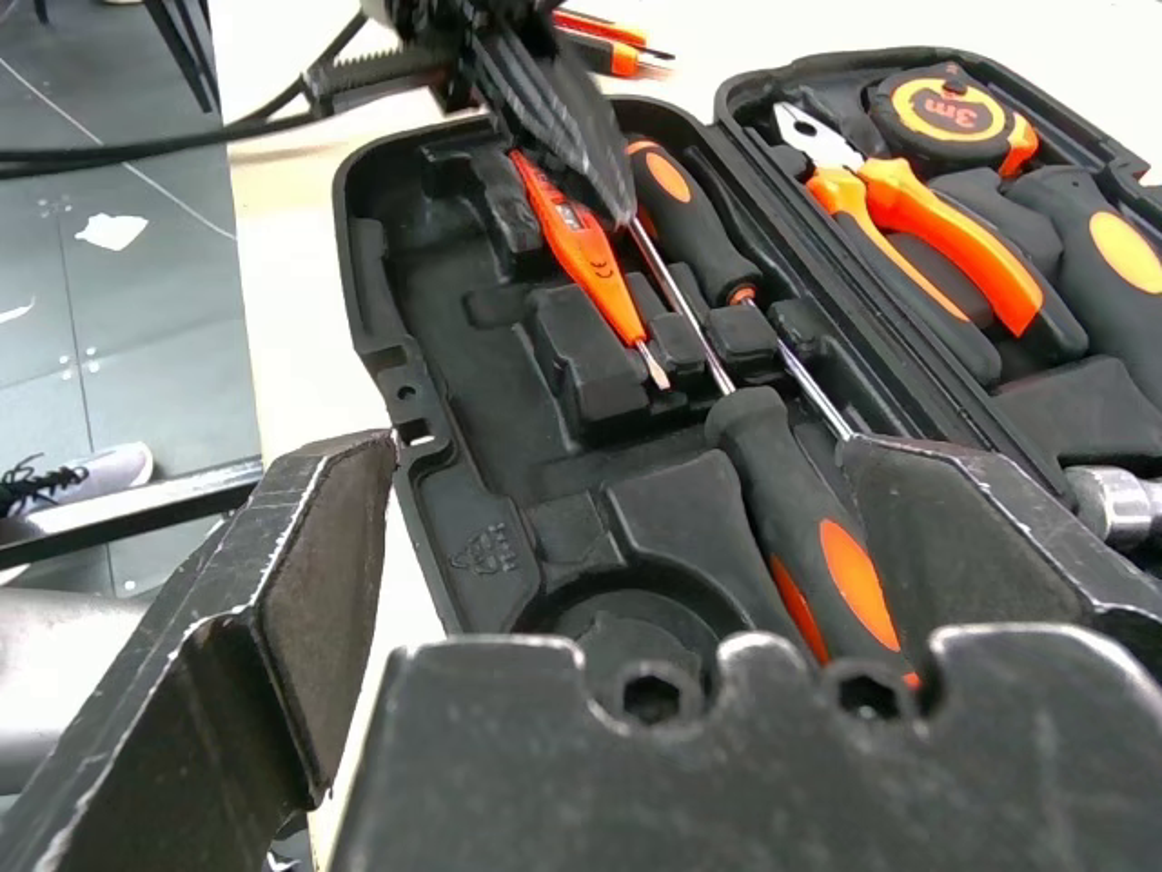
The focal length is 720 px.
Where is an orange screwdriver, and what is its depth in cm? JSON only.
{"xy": [587, 257], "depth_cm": 23.5}
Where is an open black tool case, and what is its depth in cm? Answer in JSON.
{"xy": [454, 489], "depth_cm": 18.4}
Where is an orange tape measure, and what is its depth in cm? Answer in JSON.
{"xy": [957, 113], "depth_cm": 29.0}
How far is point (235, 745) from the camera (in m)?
0.061
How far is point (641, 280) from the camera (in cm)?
23.9
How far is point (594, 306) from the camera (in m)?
0.226
